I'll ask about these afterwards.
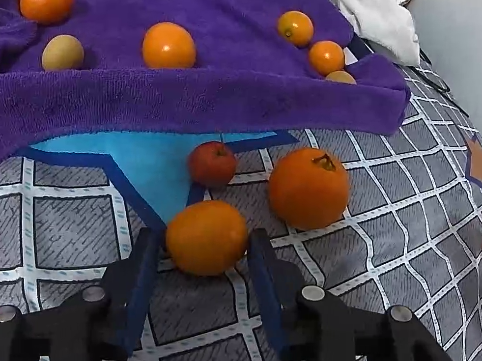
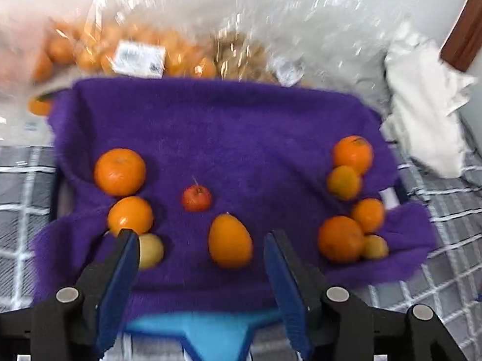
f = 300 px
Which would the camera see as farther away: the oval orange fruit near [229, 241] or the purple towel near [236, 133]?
The purple towel

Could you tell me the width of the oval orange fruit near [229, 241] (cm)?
3.2 centimetres

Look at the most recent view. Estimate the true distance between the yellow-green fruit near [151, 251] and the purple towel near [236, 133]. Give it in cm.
15.4 centimetres

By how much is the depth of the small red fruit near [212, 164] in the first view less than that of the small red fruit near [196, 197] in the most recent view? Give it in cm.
9.8 centimetres

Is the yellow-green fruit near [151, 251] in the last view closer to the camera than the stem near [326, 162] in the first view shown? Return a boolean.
False

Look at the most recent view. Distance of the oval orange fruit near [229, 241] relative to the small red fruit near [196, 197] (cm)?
4.7 centimetres

